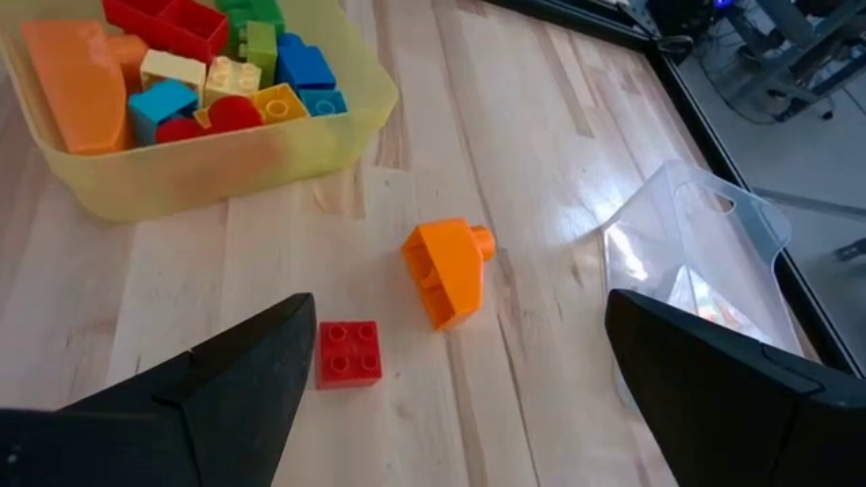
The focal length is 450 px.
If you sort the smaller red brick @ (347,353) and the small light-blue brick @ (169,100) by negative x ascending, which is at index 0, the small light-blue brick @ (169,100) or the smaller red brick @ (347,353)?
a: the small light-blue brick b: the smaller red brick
b: the smaller red brick

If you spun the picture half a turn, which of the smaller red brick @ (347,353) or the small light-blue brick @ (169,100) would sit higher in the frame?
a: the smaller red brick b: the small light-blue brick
a: the smaller red brick

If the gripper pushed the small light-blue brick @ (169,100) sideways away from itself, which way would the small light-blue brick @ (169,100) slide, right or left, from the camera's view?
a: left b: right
a: left

